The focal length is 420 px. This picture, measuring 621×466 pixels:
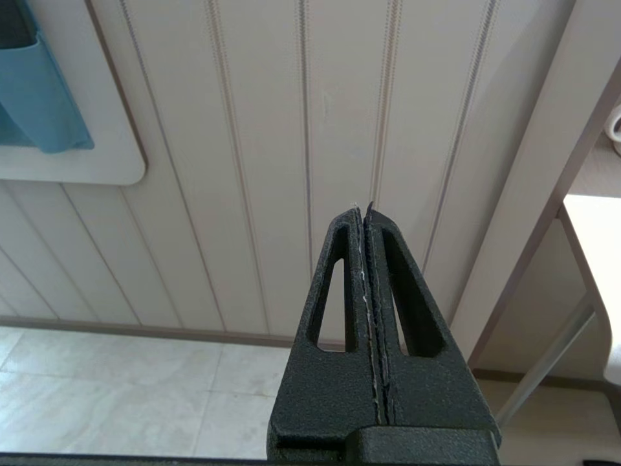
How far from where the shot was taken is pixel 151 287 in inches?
40.93

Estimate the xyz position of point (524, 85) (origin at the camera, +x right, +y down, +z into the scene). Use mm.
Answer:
(308, -210, 592)

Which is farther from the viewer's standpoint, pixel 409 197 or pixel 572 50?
pixel 409 197

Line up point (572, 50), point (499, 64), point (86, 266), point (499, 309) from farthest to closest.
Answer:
point (86, 266) > point (499, 309) > point (499, 64) > point (572, 50)

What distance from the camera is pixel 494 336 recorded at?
3.268ft

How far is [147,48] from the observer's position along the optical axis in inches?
24.32

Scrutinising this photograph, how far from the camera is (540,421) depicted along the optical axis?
1.007m

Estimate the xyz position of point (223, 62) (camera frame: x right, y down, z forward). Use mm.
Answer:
(-125, -248, 621)

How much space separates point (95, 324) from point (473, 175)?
3.472ft

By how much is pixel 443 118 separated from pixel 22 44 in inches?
23.75

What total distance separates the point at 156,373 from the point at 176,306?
188mm

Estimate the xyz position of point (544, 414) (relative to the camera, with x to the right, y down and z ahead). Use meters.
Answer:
(0.587, 0.453, 1.018)

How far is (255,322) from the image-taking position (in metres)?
1.108

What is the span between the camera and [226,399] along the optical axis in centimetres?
105.5

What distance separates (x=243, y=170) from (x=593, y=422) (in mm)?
1025

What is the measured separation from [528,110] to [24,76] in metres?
0.734

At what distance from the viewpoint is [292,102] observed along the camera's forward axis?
654mm

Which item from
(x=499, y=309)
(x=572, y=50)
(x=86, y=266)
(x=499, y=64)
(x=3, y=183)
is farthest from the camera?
(x=86, y=266)

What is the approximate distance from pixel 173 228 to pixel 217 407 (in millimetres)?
472

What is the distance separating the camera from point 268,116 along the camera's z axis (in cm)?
67.7

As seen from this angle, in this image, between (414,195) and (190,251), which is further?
(190,251)

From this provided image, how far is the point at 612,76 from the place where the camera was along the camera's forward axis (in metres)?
0.386

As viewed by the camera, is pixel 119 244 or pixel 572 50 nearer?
pixel 572 50
